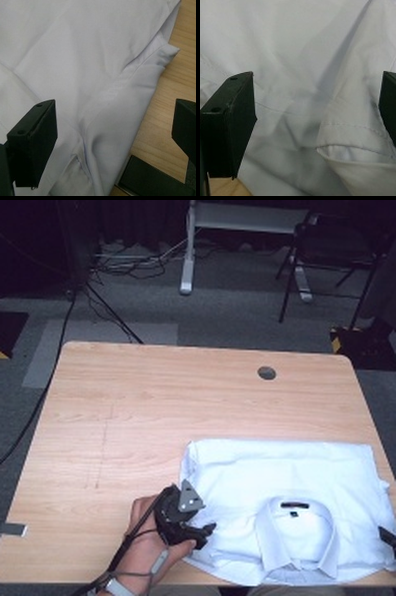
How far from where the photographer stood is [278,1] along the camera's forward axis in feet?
0.518

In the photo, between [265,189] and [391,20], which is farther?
[391,20]

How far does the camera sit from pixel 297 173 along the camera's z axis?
10.2 centimetres

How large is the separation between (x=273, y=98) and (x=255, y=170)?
0.038m

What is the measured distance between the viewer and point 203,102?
114mm

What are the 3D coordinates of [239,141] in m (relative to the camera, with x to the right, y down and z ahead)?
(-0.021, 0.015, 0.082)

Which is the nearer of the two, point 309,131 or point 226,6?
point 309,131

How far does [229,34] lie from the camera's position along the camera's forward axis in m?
0.142

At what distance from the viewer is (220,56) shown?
0.439 feet

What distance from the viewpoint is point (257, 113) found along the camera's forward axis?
0.118m

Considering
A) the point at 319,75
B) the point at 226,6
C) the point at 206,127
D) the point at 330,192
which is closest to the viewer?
the point at 206,127

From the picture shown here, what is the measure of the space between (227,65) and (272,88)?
30 mm

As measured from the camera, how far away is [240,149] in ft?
0.273

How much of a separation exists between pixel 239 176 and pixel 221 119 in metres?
0.046

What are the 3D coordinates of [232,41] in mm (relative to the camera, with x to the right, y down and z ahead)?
(-41, -36, 140)

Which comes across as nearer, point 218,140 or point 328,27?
point 218,140

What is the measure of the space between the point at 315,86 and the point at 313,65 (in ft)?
0.047

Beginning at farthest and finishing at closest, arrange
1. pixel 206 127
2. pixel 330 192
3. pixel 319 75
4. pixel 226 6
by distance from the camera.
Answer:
pixel 226 6, pixel 319 75, pixel 330 192, pixel 206 127

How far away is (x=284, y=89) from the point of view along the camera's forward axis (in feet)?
0.415

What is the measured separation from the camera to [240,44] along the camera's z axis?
13.9cm

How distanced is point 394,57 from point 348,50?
27 millimetres

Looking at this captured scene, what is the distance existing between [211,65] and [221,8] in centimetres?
4.7

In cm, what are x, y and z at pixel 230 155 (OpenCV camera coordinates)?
(-2.2, 1.9, 7.6)
